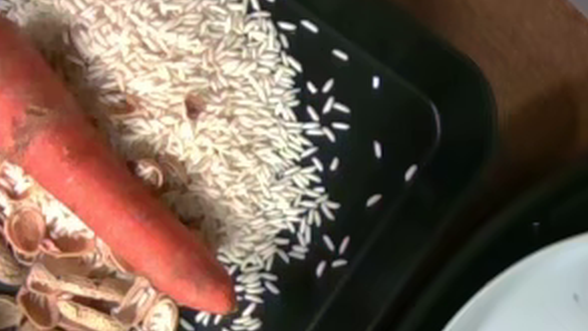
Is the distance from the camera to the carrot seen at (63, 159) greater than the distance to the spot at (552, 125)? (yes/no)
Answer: No
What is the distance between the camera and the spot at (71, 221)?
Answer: About 23.9 centimeters.
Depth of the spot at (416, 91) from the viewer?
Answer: Around 24.6 centimeters.
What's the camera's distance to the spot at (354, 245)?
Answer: Maybe 24.7 centimeters.
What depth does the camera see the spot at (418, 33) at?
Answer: I'd estimate 21.9 centimeters.
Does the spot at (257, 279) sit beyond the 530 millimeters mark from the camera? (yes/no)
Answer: No
